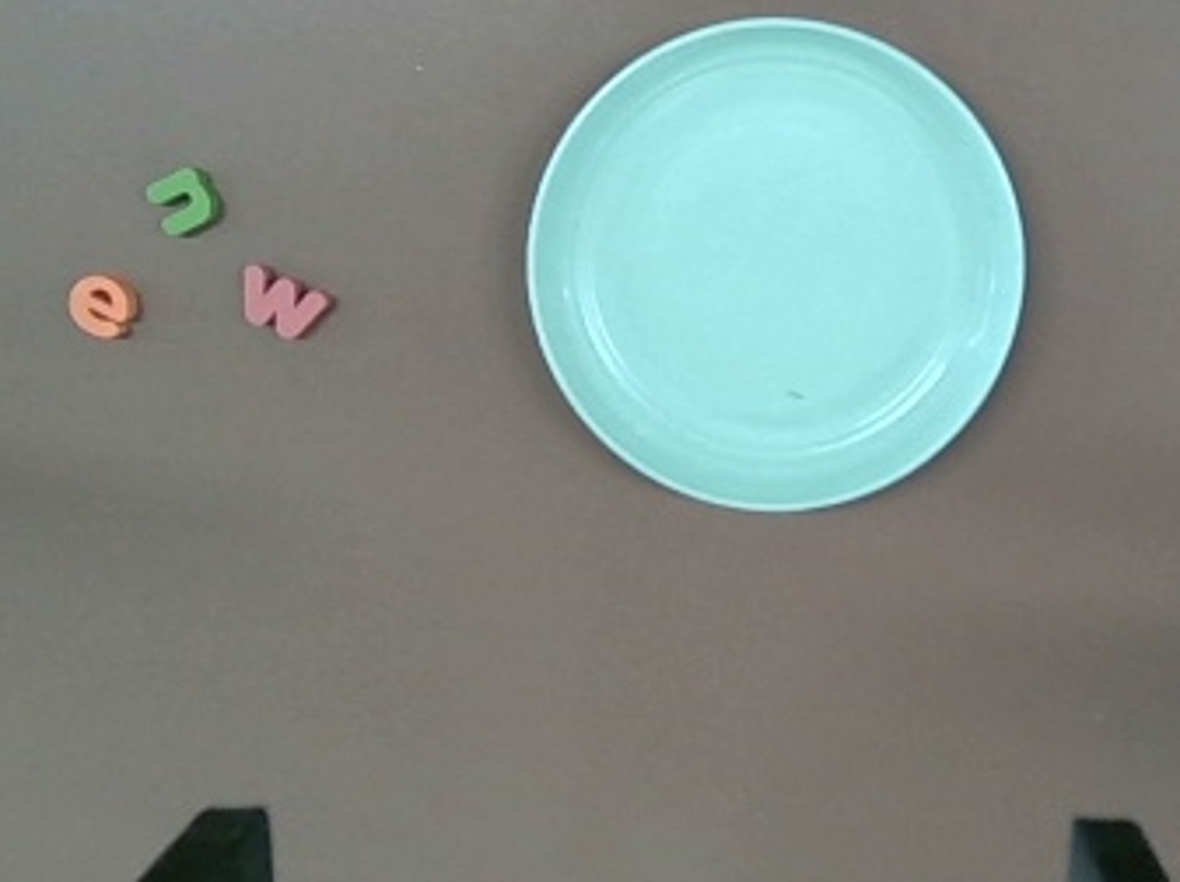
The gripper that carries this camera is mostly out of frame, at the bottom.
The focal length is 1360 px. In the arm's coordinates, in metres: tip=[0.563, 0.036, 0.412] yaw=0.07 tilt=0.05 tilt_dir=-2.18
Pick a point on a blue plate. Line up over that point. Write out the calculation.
Blue plate: pixel (775, 225)
Spot straight below the gripper: (767, 346)
Gap right in the picture ≈ 0.004 m
Gap up in the picture ≈ 0.051 m
Picture right, in the arm's axes = (cos(yaw), sin(yaw)) = (cos(0.07), sin(0.07)) = (0.998, 0.070)
Picture up, in the arm's axes = (-sin(yaw), cos(yaw)) = (-0.070, 0.998)
Move = gap right × picture right + gap up × picture up = 0.004 × (0.998, 0.070) + 0.051 × (-0.070, 0.998) = (0.000, 0.051) m
Target = tip + move = (0.563, 0.036) + (0.000, 0.051) = (0.563, 0.087) m
Length of the move = √(0.000² + 0.051²) = 0.051 m
Lined up before the move (within 0.02 m)? 0.051 ≥ 0.02, so no
